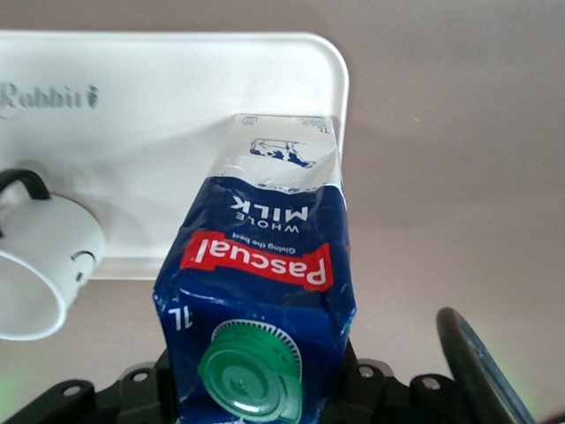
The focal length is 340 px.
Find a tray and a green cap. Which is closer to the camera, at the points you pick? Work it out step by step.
Tray: at (177, 116), depth: about 27.1 cm
Green cap: at (251, 374), depth: about 9.6 cm
Depths: 9.6 < 27.1
Closer to the camera: green cap
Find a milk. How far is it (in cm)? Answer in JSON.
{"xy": [266, 256], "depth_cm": 11.3}
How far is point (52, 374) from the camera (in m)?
0.445
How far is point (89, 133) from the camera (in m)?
0.278
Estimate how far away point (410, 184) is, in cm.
30.6
